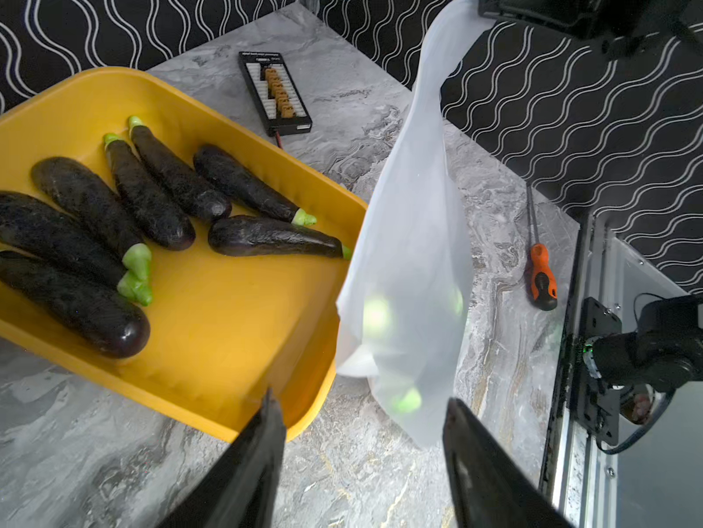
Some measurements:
How far is point (154, 328) from where the picture was taken? Tell me briefly.
Approximately 299 mm.
I want to know how far point (313, 445) is from the camera. Tell me briefly.
302 mm from the camera.
Which is the more distant of the yellow tray at (224, 329) and point (323, 226)? Answer in a sentence.
The more distant is point (323, 226).
Based on this photo, what's the distance between point (323, 226) and the yellow tray at (224, 329)? Answer in a sentence.
It comes to 159 mm.
Give the 3D distance separating point (445, 504) and point (311, 454). Tell me briefly.
Estimated: 152 mm.
Quick one: depth of point (311, 454)? Tell me briefly.
299 mm or so.
